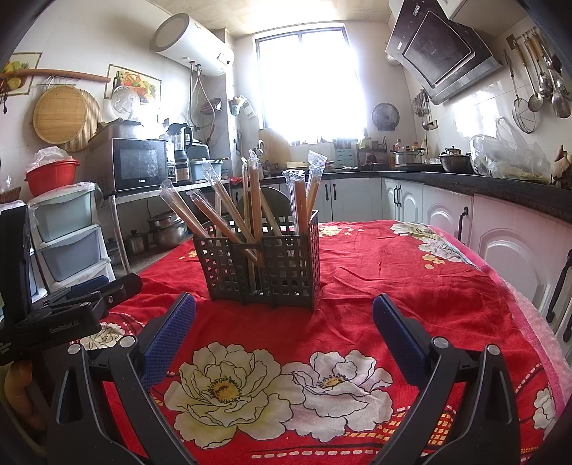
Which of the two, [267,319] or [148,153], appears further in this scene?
[148,153]

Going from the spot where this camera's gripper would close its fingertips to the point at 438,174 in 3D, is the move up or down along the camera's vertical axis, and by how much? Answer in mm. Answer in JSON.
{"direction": "up", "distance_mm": 237}

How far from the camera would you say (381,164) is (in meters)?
1.765

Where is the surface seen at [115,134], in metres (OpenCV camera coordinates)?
(-0.803, -0.481, 0.730)

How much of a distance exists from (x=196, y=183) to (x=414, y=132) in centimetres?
212.0

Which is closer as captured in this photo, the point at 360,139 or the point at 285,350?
the point at 285,350

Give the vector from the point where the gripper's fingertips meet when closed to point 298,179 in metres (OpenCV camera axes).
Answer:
(0.013, -0.090, 0.078)

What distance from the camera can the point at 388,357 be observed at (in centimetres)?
17.6

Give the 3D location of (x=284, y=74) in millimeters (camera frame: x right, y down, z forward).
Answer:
(0, -1893, 2076)

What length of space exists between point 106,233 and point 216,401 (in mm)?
1329

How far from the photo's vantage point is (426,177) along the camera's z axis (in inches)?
27.10

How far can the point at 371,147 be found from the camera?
1920 millimetres

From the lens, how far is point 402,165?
1.183m

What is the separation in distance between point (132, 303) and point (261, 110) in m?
2.408

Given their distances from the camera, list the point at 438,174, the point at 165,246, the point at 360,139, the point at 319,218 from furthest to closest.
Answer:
1. the point at 360,139
2. the point at 319,218
3. the point at 165,246
4. the point at 438,174

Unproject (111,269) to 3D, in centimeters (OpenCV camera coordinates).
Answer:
(-80.2, 15.7, 77.9)

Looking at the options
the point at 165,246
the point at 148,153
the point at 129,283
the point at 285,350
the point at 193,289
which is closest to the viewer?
the point at 129,283

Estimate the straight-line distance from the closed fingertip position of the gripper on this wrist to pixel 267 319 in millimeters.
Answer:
159

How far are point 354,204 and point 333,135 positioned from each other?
0.934m

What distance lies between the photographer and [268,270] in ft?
0.954

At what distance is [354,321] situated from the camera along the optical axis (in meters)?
0.237

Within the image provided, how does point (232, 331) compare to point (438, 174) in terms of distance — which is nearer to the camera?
point (232, 331)

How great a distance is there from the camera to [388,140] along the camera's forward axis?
189.9 cm

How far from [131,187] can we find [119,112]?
2.247 ft

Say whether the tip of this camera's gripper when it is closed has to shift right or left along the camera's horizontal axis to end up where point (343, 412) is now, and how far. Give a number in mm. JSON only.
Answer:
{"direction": "right", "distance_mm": 47}

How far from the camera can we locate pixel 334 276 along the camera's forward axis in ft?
1.147

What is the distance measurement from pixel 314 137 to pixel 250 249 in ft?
7.227
